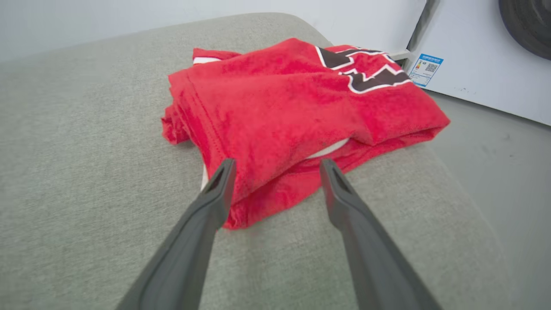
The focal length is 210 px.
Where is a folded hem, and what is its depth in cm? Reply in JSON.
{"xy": [267, 202], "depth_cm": 14.4}
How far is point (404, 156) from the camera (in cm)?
18.2
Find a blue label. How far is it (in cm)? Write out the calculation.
Pixel: (424, 68)
Edges: (415, 62), (434, 74)
Span in pixels = √((434 − 415)² + (74 − 62)²) = 22 px
Physical span ≈ 7.6 cm
Depth = focal length × physical span / span in pixels = 210 × 7.6 / 22 = 72.5 cm
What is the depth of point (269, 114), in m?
0.149
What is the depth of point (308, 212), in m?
0.148
